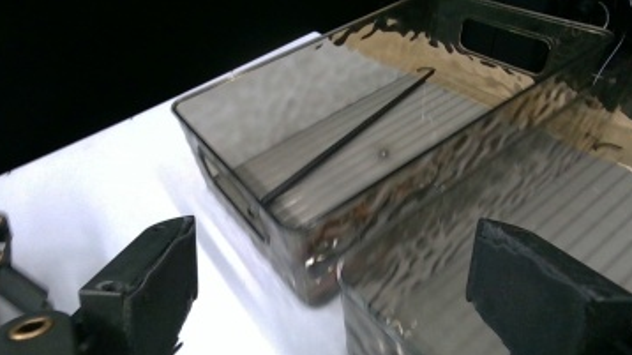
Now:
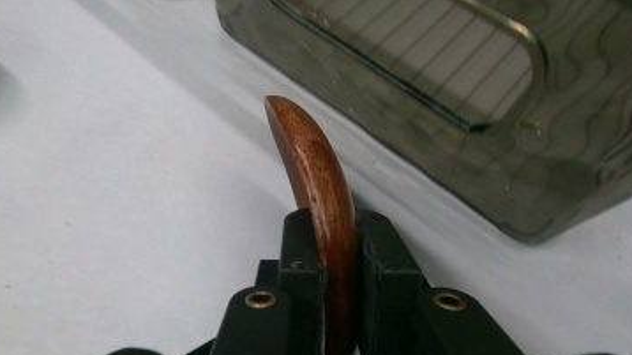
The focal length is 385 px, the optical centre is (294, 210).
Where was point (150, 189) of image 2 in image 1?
out of view
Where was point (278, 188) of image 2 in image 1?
out of view
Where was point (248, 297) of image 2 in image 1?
on the gripper
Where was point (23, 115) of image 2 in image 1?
out of view
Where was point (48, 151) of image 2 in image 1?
out of view
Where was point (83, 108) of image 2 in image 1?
out of view
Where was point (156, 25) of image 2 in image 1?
out of view
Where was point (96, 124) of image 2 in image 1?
out of view
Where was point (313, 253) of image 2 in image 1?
on the gripper
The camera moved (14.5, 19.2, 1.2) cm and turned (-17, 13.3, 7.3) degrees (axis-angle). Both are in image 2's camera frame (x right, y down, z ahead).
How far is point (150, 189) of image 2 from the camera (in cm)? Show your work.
In image 1: out of view, so can't triangulate
Depth ≈ 13.1 cm
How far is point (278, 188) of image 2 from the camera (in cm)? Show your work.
In image 1: out of view, so can't triangulate
Depth ≈ 13.2 cm
